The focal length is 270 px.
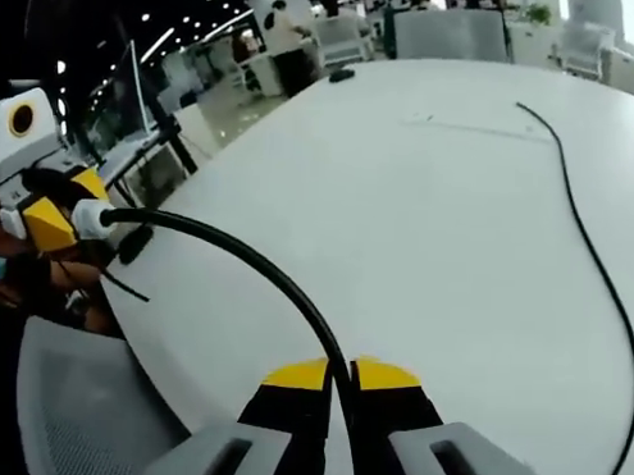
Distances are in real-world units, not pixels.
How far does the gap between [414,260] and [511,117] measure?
40.0cm

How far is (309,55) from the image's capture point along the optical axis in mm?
2975

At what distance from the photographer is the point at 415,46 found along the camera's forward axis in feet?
2.761

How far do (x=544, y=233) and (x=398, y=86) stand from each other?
0.590 meters

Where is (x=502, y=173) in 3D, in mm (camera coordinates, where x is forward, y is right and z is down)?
(301, 253, -86)

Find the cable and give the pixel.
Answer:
[256, 263]

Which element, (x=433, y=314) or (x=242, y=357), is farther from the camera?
(x=242, y=357)

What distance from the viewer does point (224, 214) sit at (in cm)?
43.8

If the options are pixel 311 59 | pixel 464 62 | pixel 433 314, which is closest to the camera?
pixel 433 314

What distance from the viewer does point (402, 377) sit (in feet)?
0.273

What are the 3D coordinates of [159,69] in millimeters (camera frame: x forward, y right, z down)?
(4029, -3258, -3342)

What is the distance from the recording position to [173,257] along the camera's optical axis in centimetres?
40.3

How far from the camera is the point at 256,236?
1.217 feet

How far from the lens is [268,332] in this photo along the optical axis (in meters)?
0.259

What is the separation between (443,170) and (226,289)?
1.085 ft

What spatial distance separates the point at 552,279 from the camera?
0.185 m

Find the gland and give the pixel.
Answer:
(92, 219)

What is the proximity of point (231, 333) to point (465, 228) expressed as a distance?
28.0cm

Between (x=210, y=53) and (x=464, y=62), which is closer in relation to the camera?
(x=464, y=62)
